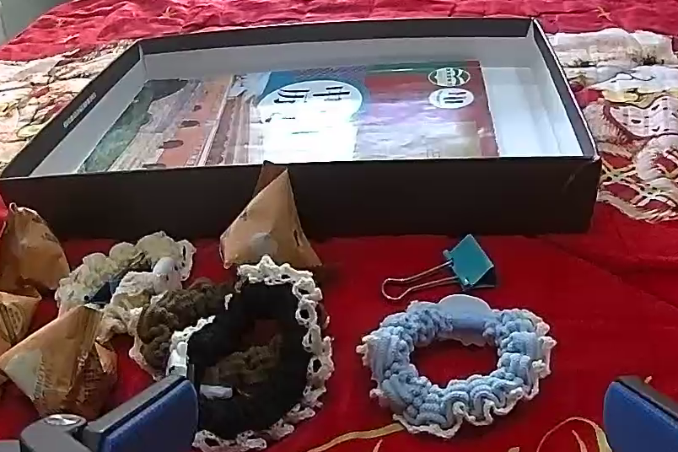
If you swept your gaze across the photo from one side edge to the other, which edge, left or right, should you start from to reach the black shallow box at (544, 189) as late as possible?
left
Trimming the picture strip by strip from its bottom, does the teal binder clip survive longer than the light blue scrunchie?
yes
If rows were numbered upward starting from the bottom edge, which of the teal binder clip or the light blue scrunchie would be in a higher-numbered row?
the teal binder clip
